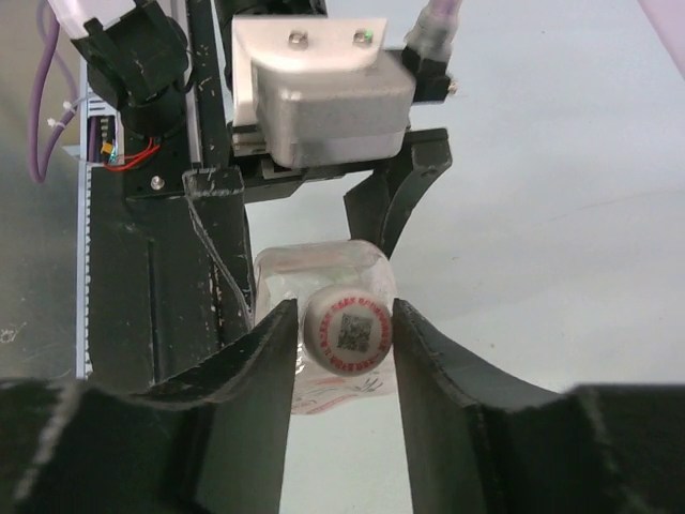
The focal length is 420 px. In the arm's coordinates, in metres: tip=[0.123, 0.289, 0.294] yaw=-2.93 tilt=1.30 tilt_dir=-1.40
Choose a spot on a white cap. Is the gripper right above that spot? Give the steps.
White cap: pixel (346, 321)
Going straight down, the gripper lands at: (343, 306)
Offset right in the picture ≈ -0.001 m
Offset up in the picture ≈ -0.008 m
Picture right, in the arm's axes = (cos(yaw), sin(yaw)) = (cos(-2.93), sin(-2.93)) = (-0.978, -0.210)
Picture up, in the arm's axes = (-sin(yaw), cos(yaw)) = (0.210, -0.978)
Move = offset right × picture right + offset up × picture up = -0.001 × (-0.978, -0.210) + (-0.008) × (0.210, -0.978) = (-0.001, 0.008) m
Target = tip + move = (0.123, 0.289) + (-0.001, 0.008) = (0.122, 0.297) m
Distance to move = √((-0.001)² + 0.008²) = 0.008 m
Lined up (within 0.02 m)? 0.008 < 0.02, so yes
